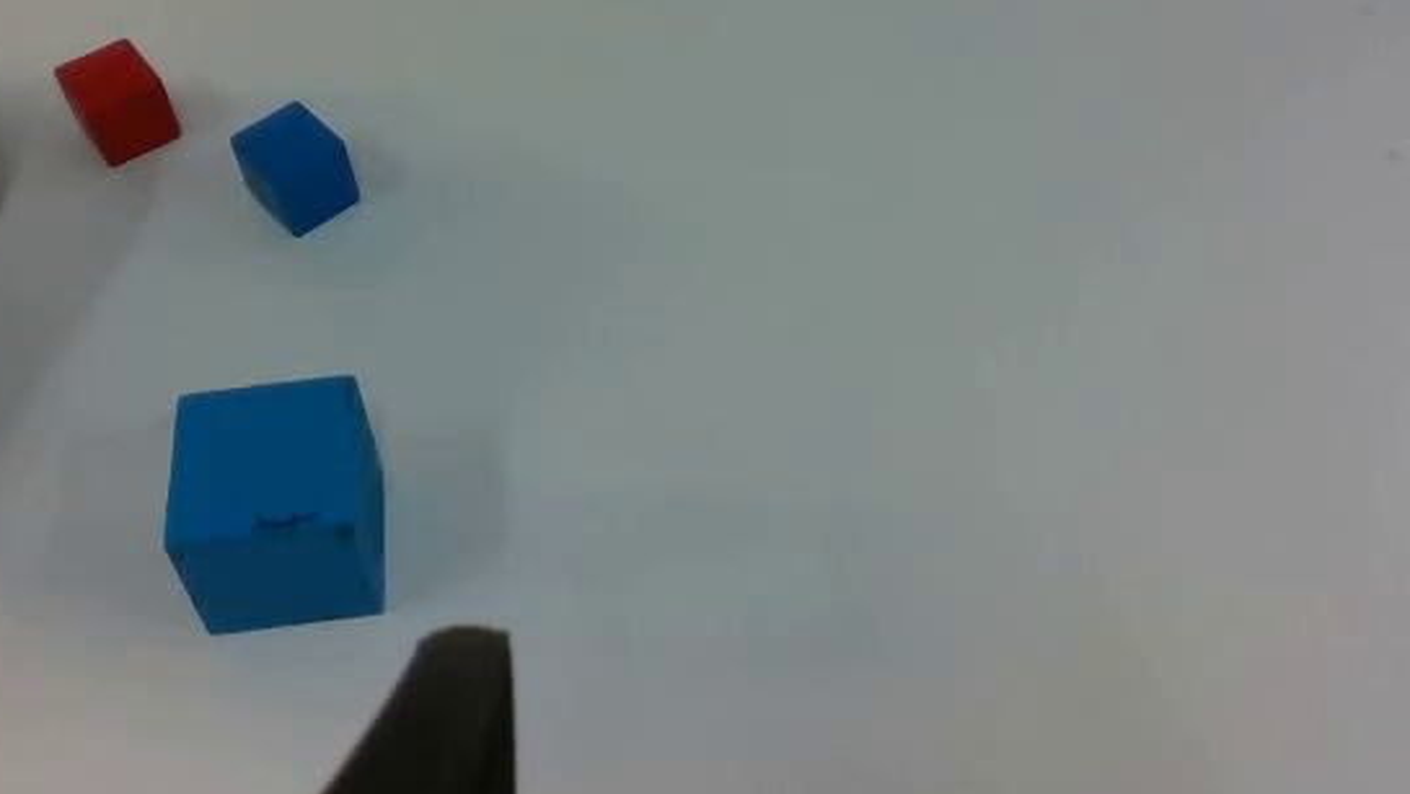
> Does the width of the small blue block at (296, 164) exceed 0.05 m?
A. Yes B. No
B
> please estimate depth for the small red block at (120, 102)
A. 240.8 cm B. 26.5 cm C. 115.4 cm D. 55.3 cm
D
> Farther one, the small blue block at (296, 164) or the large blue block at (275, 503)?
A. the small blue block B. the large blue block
A
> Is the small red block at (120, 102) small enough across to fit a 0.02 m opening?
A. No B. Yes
A
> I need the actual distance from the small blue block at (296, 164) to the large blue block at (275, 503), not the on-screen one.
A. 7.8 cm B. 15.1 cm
B
